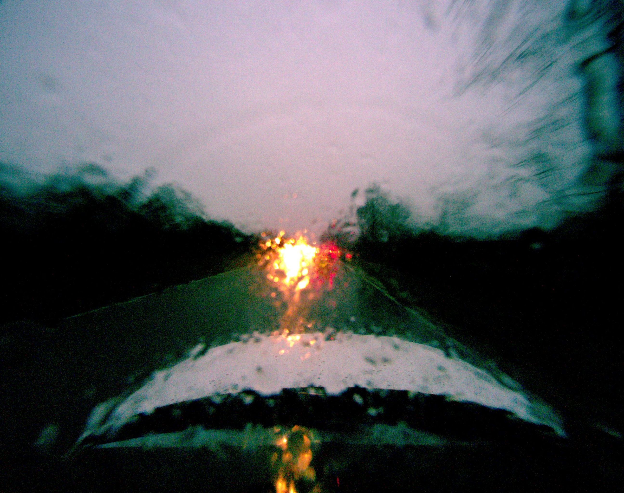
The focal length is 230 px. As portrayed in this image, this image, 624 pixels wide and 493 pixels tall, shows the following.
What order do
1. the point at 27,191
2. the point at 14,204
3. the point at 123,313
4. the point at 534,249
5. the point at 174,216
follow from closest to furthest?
the point at 123,313, the point at 534,249, the point at 14,204, the point at 27,191, the point at 174,216

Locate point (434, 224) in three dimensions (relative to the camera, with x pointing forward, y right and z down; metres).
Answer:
(12.40, 6.26, -1.06)

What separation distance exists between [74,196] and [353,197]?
22241 millimetres

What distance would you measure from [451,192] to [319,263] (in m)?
10.0

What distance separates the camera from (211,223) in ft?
73.5

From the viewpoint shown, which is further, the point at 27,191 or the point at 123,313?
the point at 27,191

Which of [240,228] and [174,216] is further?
[240,228]

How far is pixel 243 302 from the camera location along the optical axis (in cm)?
653

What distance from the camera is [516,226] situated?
679 cm

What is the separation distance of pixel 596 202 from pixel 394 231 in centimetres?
1404

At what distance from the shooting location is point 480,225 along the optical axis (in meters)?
9.31

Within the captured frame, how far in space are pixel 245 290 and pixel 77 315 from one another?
4132 mm

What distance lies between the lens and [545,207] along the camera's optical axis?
21.2 ft

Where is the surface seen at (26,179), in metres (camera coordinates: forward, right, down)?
(8.71, -10.81, -2.41)

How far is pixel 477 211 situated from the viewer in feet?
35.6

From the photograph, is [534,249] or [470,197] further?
[470,197]

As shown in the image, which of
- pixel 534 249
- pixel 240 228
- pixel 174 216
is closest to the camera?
pixel 534 249

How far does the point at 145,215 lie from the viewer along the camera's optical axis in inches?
583

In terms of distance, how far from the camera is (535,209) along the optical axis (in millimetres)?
7378

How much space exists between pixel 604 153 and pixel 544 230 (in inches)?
83.4

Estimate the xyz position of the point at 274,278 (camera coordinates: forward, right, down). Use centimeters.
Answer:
(1133, -206, 158)

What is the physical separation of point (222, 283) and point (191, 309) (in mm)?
3986

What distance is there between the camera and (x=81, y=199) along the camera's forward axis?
11.0m
